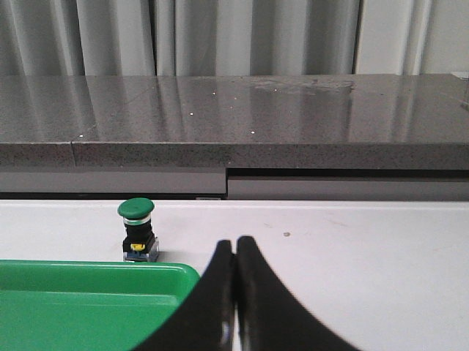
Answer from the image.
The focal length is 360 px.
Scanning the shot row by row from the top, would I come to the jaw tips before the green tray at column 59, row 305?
Yes.
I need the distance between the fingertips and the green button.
295 mm.
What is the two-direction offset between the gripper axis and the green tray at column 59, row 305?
Left by 177 mm; down by 186 mm.
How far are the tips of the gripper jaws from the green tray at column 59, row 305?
320 mm.
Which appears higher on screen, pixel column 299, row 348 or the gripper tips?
The gripper tips.
